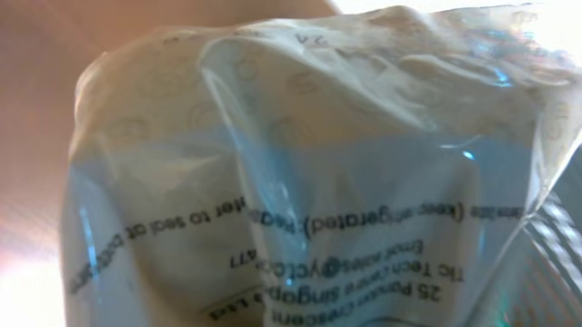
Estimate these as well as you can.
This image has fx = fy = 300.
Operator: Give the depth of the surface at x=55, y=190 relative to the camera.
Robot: 30.8 centimeters
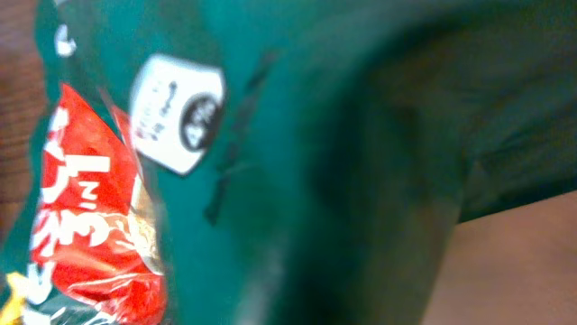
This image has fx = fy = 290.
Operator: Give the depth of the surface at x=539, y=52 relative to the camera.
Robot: 11.6 centimeters
